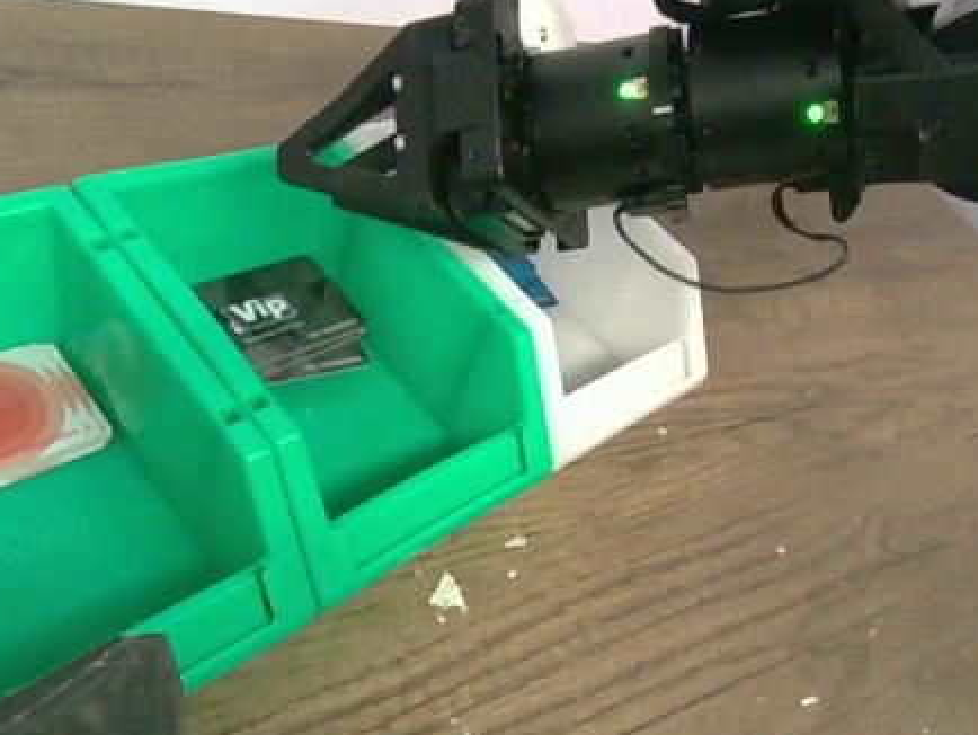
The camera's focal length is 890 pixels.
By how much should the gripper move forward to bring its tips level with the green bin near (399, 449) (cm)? 27.3
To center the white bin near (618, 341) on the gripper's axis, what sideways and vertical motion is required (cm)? right: 1.7, then down: 12.4
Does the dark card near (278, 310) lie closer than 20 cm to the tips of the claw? No.
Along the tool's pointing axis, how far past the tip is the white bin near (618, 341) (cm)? 37.6
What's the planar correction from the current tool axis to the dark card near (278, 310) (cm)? left: 14.3, then down: 7.8
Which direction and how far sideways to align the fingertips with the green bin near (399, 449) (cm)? left: 8.5
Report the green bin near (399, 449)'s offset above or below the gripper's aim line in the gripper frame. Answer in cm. down: 13.2
